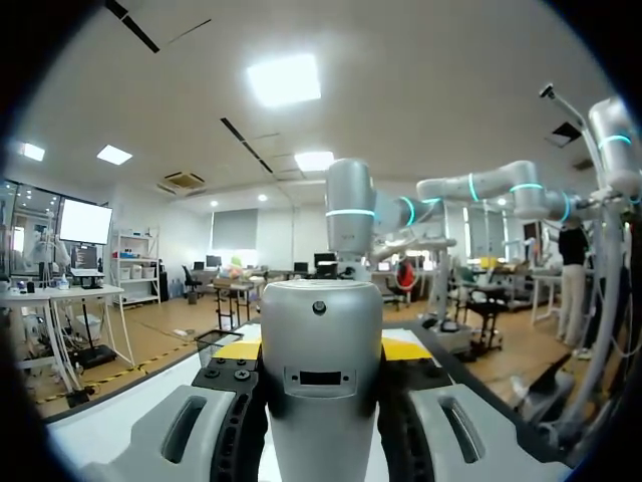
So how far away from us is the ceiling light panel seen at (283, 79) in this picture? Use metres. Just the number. 1.41
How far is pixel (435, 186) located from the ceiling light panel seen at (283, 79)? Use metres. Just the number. 1.65
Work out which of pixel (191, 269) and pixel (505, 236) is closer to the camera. pixel (505, 236)
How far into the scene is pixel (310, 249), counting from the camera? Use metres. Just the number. 5.28
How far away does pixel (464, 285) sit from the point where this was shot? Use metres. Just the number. 2.05
